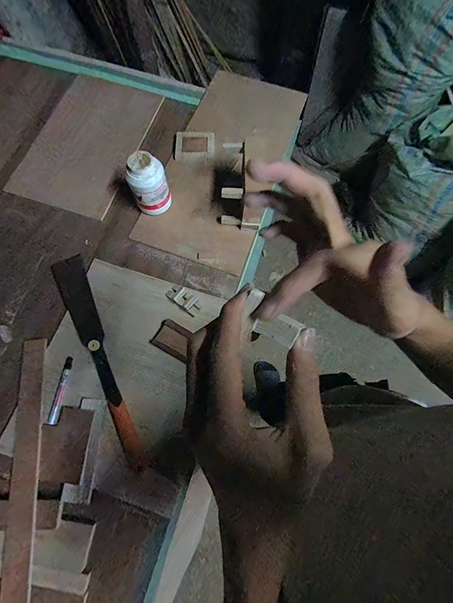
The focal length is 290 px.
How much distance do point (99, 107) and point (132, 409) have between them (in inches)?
37.29

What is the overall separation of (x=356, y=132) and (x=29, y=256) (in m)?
1.576

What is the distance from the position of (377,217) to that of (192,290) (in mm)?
1070

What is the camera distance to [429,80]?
1.229 meters

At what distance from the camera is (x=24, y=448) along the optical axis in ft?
2.070

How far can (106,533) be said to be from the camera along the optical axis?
0.622 m

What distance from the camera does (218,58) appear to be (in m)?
1.905

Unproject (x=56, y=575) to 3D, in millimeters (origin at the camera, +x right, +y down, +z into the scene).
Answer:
(-335, 540, 580)

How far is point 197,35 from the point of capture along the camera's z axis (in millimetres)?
1768

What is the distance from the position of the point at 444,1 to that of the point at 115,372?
1613 mm

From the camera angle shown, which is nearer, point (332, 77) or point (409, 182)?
point (409, 182)

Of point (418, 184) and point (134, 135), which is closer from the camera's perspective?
point (134, 135)

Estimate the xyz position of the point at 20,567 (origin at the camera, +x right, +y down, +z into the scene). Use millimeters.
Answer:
(-403, 522, 577)

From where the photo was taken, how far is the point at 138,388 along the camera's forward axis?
2.242 feet

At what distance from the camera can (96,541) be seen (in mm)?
616

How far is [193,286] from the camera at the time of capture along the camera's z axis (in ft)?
2.574

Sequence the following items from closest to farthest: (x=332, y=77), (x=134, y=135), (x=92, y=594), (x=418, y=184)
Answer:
(x=92, y=594), (x=134, y=135), (x=418, y=184), (x=332, y=77)

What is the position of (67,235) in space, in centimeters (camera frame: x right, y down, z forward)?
(-43.8, -18.1, 81.0)

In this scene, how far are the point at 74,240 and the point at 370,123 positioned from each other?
1.449m

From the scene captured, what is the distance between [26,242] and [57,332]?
0.999 feet

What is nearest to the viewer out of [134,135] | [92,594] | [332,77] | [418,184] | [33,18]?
[92,594]

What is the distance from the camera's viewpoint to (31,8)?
1.526 meters

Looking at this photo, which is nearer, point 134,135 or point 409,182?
point 134,135
